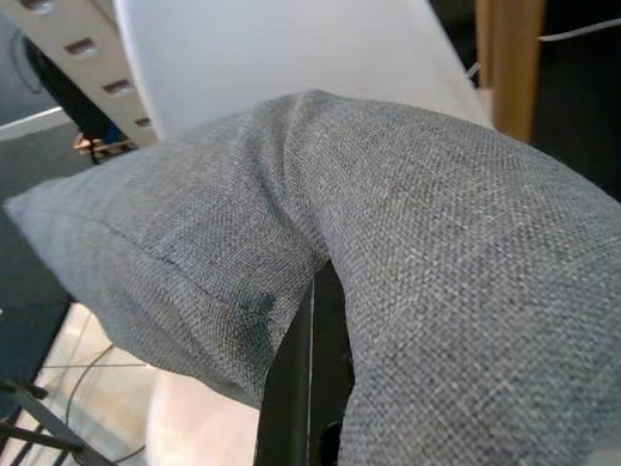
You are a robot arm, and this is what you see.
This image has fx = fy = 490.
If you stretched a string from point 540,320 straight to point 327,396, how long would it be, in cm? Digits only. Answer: 2.9
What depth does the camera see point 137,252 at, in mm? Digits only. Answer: 122
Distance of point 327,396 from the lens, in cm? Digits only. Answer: 6.8
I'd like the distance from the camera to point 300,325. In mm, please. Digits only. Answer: 80
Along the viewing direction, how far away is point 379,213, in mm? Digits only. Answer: 79
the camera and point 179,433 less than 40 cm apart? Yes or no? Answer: no
